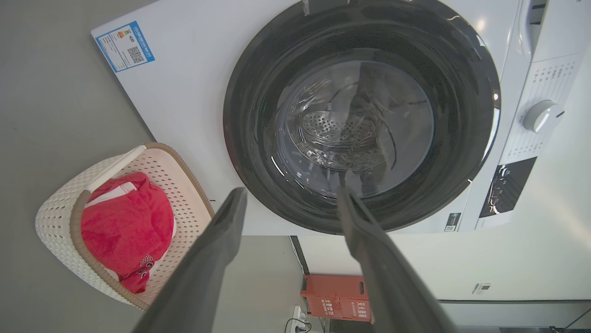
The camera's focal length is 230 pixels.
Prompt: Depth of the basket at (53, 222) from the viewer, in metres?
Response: 0.29

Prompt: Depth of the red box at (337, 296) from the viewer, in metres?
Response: 1.49

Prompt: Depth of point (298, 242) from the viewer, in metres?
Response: 1.47

